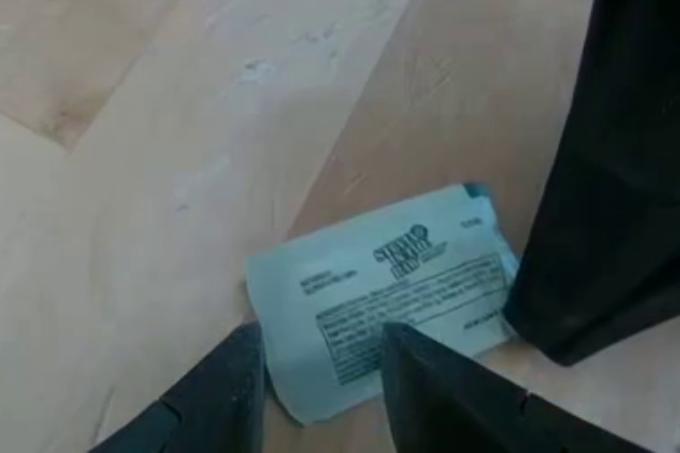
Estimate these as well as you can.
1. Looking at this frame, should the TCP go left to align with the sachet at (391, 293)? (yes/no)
no
